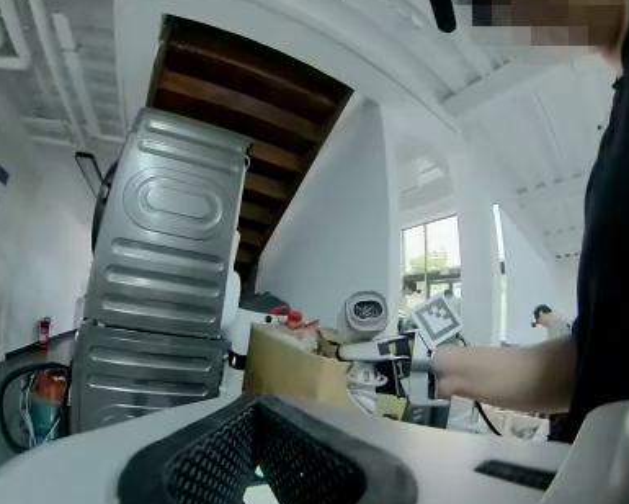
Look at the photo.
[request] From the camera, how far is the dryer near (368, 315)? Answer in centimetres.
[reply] 35.4 cm
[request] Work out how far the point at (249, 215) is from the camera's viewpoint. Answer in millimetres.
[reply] 2132 mm
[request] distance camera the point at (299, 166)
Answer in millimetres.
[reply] 1966 mm
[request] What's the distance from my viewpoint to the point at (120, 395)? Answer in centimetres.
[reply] 55.6 cm
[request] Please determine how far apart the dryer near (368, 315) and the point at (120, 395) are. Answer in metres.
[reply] 0.810 m
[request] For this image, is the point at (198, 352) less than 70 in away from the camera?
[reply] Yes
